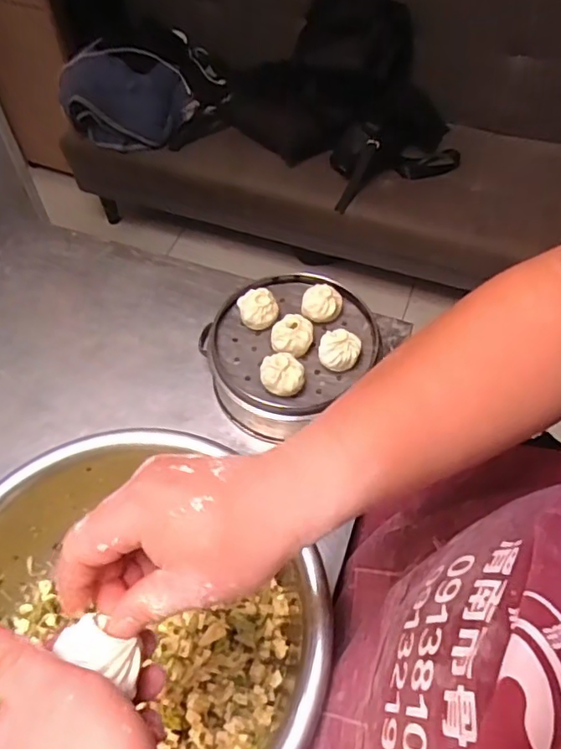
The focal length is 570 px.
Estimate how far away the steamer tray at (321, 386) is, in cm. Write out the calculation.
Endpoints: (219, 405), (349, 291)
Real size ≈ 20.2 cm
Size in pixels = √((349 - 219)² + (405 - 291)²) = 173 px
Distance = focal length × real size / size in pixels = 570 × 20.2 / 173 = 66.6 cm
